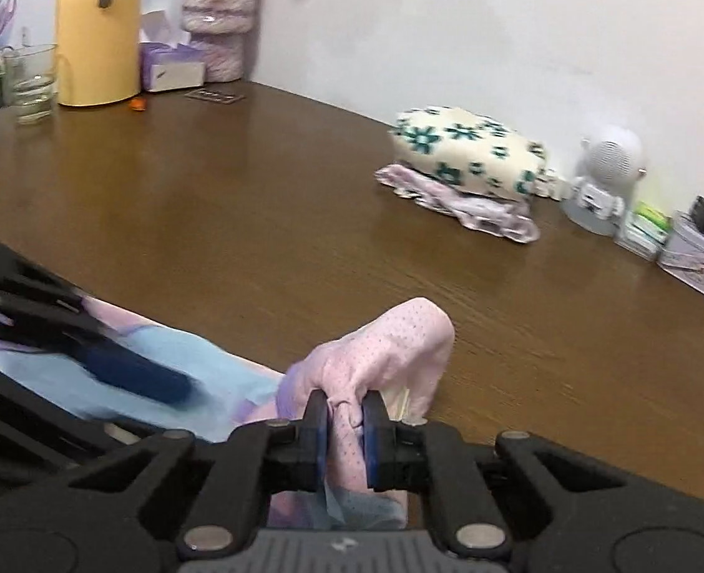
(1) From this vantage point, how far off is the yellow jug at 98,17, in cm? Leave out the unit.
Solution: 50.2
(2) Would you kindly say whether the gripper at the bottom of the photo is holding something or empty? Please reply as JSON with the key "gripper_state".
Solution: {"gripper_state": "holding something"}
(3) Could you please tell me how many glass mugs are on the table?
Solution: There is one glass mug on the table.
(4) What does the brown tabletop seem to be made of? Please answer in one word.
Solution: Wood
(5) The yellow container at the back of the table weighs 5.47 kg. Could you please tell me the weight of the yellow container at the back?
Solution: It weighs 5.47 kg.
